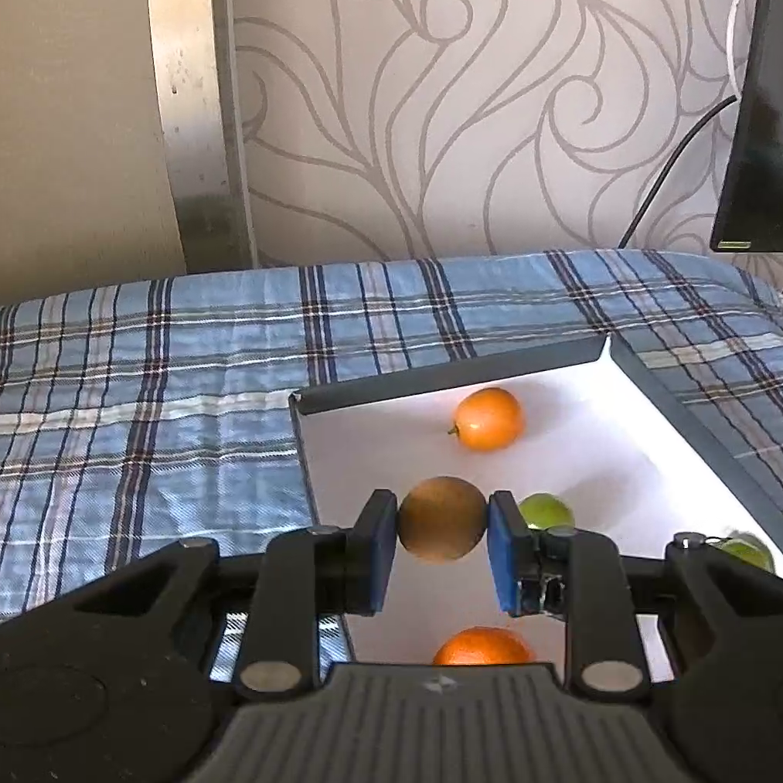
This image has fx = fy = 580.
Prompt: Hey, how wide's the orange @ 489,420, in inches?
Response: 1.3 inches.

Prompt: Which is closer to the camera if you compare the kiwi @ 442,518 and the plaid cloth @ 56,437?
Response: The kiwi.

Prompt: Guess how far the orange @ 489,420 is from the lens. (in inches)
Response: 10.8 inches.

